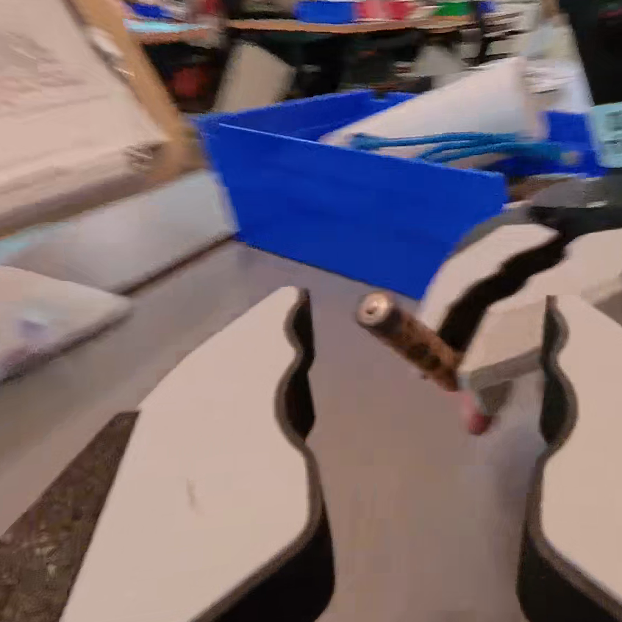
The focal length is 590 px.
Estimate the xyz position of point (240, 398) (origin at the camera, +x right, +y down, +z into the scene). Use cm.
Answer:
(-1.0, 1.4, 9.6)

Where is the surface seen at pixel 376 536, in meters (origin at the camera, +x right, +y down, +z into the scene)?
(0.028, 0.092, 0.235)

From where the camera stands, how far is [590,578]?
60 millimetres

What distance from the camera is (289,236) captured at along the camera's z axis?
48.9 centimetres

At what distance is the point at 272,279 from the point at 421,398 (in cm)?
19.4

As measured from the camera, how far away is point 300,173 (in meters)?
0.439

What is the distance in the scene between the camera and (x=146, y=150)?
1.330ft

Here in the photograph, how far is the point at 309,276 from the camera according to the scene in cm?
47.2

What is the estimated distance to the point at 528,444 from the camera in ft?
0.884

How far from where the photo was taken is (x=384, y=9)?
3.752 metres

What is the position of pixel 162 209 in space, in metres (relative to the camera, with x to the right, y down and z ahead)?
(-0.140, -0.100, 0.651)

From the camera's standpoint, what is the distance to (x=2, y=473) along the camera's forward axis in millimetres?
304

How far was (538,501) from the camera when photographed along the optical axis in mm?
71
